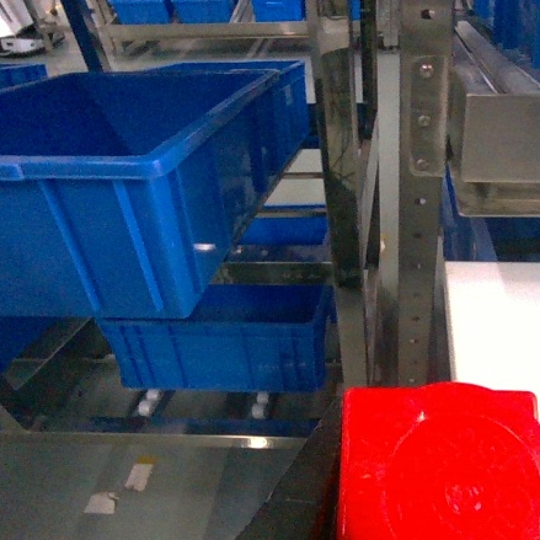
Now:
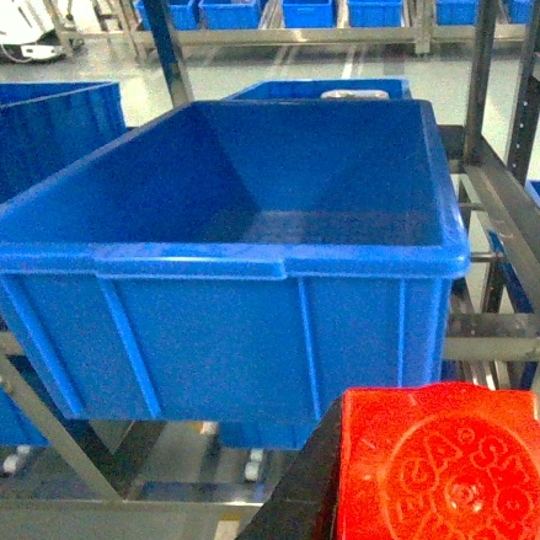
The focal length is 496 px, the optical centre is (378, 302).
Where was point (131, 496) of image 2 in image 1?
[34, 427]
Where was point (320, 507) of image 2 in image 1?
on the gripper
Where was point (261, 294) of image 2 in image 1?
[8, 191]
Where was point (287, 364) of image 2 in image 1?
[51, 255]
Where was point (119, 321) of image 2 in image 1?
out of view
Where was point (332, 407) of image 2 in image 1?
on the gripper
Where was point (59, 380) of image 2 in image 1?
out of view
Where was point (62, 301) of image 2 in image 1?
out of view
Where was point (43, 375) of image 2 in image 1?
out of view
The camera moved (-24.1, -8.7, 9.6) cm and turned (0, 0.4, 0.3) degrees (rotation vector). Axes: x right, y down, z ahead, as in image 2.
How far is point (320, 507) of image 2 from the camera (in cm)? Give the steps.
Match in image 1: it moves with the camera, so can't triangulate
Depth by eye ≈ 6.5 cm
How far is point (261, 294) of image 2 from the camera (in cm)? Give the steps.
Match in image 1: (8, 191)
Lens distortion: small
Without the rotation = (8, 191) rotated by (0, -0.4, -0.3) degrees = (2, 192)
Shift in x = 2 - 261 = -259 px
Pixels from centre = 2 - 378 = -376 px
Depth = (focal length × move right - pixels from centre × move ahead) / shift = (496 × (-24.1) - (-376) × 9.6) / (-259) = (-11953.6 - (-3609.6)) / (-259) = -8344 / (-259) = 32.2 cm
